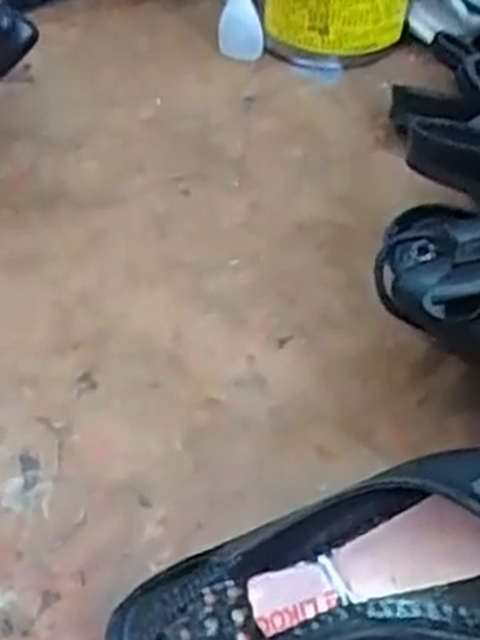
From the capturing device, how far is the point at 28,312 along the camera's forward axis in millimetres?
579

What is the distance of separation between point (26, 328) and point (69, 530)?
135 millimetres

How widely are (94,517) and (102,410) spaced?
66 mm

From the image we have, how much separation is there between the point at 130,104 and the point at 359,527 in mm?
408

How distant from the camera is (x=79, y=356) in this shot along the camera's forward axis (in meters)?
0.557

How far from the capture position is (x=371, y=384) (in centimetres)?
55.1

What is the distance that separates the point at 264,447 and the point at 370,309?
0.120m

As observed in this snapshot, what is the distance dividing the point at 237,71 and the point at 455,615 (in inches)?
18.55

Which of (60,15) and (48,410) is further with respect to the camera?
(60,15)

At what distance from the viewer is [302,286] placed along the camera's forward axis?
1.964 feet

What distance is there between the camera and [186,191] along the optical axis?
64.7cm

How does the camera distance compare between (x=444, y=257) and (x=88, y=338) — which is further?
(x=88, y=338)

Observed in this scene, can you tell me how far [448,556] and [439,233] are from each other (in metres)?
0.187

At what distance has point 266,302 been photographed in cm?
58.5

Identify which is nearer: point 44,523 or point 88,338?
point 44,523

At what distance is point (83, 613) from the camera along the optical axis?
45.9cm

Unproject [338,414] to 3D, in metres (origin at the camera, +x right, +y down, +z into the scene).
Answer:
(0.055, 0.053, 0.536)

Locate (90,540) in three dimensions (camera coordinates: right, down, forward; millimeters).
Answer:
(-74, 109, 484)

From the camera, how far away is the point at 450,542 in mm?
411

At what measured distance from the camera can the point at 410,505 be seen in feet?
1.394

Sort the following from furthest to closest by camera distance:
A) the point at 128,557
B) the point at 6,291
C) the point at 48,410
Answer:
the point at 6,291, the point at 48,410, the point at 128,557

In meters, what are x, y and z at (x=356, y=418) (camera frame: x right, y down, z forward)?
(0.065, 0.055, 0.535)

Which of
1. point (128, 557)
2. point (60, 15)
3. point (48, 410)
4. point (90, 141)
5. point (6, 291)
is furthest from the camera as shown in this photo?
point (60, 15)
